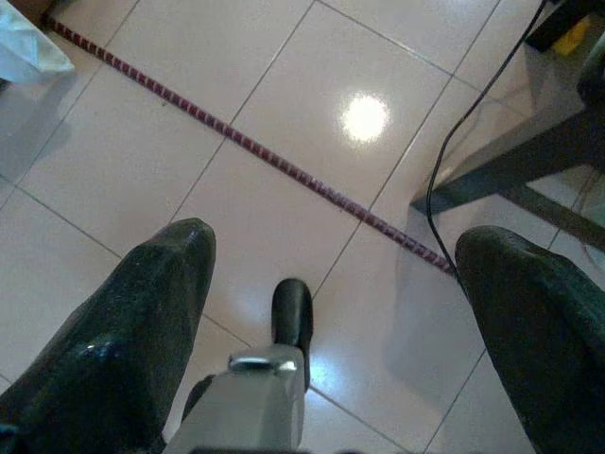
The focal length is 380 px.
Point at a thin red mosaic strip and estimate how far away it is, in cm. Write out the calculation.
Position in the image: (254, 151)
Edge pixels: (45, 18), (450, 268)
Size in pixels = sqrt((450 - 45)^2 + (268 - 18)^2) = 476 px
Actual size ≈ 90.2 cm
Distance from the camera = focal length * actual size / size in pixels = 380 * 90.2 / 476 = 72.0 cm
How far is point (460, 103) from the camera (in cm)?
67.6
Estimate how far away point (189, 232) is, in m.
0.09
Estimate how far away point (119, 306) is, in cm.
6.3
